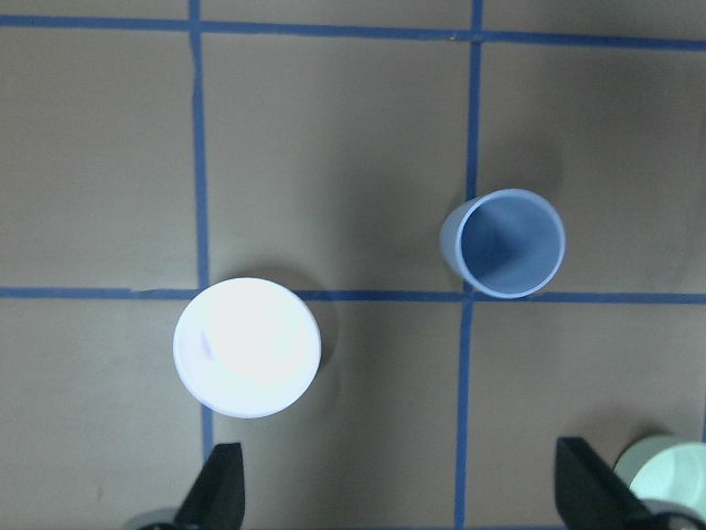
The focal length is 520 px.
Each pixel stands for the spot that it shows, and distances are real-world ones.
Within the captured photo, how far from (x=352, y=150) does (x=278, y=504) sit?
327 millimetres

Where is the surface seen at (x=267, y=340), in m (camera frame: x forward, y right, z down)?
(0.444, -0.081, 0.066)

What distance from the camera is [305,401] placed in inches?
18.29

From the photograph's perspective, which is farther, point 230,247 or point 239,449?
point 230,247

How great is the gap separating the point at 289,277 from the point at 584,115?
288mm

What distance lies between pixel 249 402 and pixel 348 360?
0.093 m

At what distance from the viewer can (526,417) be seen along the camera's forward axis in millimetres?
480

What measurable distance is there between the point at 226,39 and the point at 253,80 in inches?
1.46

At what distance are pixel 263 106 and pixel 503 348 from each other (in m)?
0.297

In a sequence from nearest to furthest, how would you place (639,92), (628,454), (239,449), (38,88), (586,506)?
1. (586,506)
2. (239,449)
3. (38,88)
4. (639,92)
5. (628,454)

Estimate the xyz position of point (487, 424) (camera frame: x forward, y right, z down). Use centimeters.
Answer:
(47.9, 11.6, 14.9)

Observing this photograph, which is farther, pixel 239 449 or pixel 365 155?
pixel 365 155

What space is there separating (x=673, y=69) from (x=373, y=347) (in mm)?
351

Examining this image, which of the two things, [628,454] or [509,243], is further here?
[628,454]

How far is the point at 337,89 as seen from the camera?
42.5 cm

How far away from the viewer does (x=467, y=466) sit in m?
0.484

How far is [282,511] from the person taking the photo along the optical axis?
0.478 m

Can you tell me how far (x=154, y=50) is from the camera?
1.352ft

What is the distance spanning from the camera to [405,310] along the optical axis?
458 millimetres

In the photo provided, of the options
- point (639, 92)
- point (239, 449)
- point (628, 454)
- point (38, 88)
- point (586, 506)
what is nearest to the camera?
point (586, 506)

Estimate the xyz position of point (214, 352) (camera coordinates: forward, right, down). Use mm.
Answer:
(445, -127, 77)

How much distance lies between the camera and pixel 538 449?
0.486 m

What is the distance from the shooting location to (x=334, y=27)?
16.39 inches
